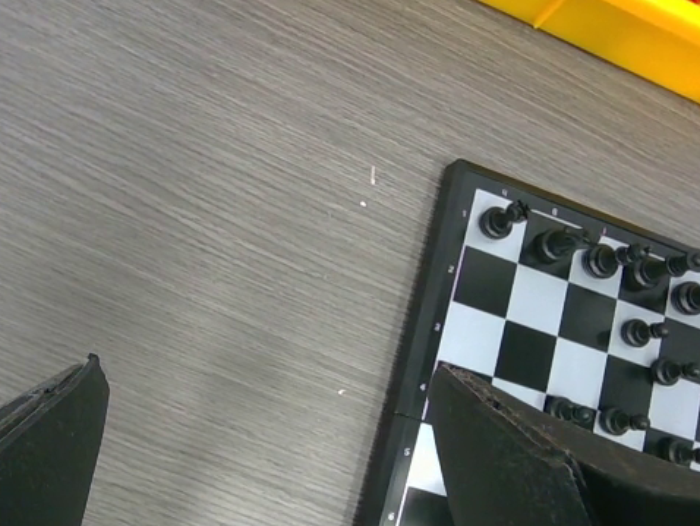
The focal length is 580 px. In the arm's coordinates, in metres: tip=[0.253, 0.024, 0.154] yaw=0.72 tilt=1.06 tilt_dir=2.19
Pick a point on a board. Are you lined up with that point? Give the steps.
Board: pixel (535, 326)
Where the gripper would land if it went straight down: (220, 394)
Error right in the image ≈ 0.163 m
Error up in the image ≈ 0.037 m
Image right, in the arm's axes = (cos(yaw), sin(yaw)) = (cos(0.72), sin(0.72)) = (0.752, 0.659)
Image up, in the arm's axes = (-sin(yaw), cos(yaw)) = (-0.659, 0.752)
Move = error right × image right + error up × image up = 0.163 × (0.752, 0.659) + 0.037 × (-0.659, 0.752) = (0.098, 0.135) m
Goal = tip + move = (0.253, 0.024) + (0.098, 0.135) = (0.351, 0.159) m
Length of the move = √(0.098² + 0.135²) = 0.167 m
Lined up (within 0.02 m)? 0.167 ≥ 0.02, so no
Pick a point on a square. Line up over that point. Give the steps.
Square: pixel (525, 359)
Where the gripper would land if it went straight down: (220, 394)
Error right in the image ≈ 0.156 m
Error up in the image ≈ 0.019 m
Image right, in the arm's axes = (cos(yaw), sin(yaw)) = (cos(0.72), sin(0.72)) = (0.752, 0.659)
Image up, in the arm's axes = (-sin(yaw), cos(yaw)) = (-0.659, 0.752)
Move = error right × image right + error up × image up = 0.156 × (0.752, 0.659) + 0.019 × (-0.659, 0.752) = (0.105, 0.117) m
Goal = tip + move = (0.253, 0.024) + (0.105, 0.117) = (0.358, 0.141) m
Length of the move = √(0.105² + 0.117²) = 0.157 m
Lined up before moving (within 0.02 m)? 0.157 ≥ 0.02, so no
